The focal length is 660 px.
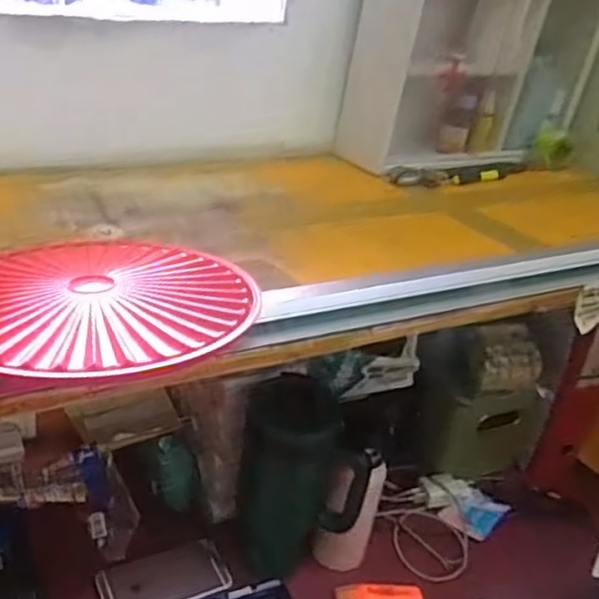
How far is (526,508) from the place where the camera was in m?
1.06

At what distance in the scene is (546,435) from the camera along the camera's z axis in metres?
1.10

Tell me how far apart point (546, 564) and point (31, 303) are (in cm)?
68.9

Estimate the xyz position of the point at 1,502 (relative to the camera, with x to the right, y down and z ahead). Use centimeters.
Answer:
(-35.2, 23.6, 73.6)

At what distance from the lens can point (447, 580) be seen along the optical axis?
89.5 centimetres

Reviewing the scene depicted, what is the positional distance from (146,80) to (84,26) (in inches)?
3.70

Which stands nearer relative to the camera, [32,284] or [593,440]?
[32,284]

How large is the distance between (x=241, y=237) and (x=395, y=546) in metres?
0.50

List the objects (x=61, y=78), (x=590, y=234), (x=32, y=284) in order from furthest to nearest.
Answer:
(x=590, y=234) → (x=61, y=78) → (x=32, y=284)

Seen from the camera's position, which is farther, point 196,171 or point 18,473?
point 196,171

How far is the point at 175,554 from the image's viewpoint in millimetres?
853

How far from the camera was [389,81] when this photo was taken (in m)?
0.88

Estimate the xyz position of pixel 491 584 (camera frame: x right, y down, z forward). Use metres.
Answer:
(0.228, 0.352, 0.879)

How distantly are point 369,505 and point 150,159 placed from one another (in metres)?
0.51

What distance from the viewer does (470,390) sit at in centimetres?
99.8

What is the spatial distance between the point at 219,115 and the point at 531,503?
2.397 feet

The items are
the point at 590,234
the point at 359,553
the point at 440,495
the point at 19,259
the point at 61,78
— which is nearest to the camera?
the point at 19,259

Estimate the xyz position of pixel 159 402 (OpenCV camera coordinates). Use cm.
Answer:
(-21.0, 14.8, 94.6)

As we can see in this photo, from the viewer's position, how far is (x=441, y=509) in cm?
97.8

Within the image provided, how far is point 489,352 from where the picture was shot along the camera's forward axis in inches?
38.07

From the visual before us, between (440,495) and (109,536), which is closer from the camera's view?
(109,536)

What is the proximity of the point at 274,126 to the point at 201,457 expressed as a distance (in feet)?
1.51

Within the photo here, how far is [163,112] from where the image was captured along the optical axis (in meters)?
0.80
